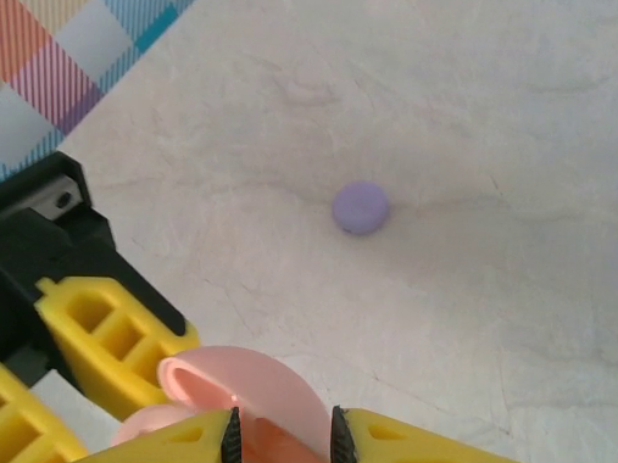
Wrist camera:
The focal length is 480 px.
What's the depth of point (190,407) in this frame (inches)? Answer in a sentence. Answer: Point (190,407) has a depth from the camera of 4.3 inches.
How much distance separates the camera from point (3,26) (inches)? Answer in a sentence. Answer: Relative to the camera, point (3,26) sits at a depth of 22.8 inches.
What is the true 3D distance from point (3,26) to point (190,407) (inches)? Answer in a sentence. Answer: In the real scene, point (3,26) and point (190,407) are separated by 26.0 inches, point to point.
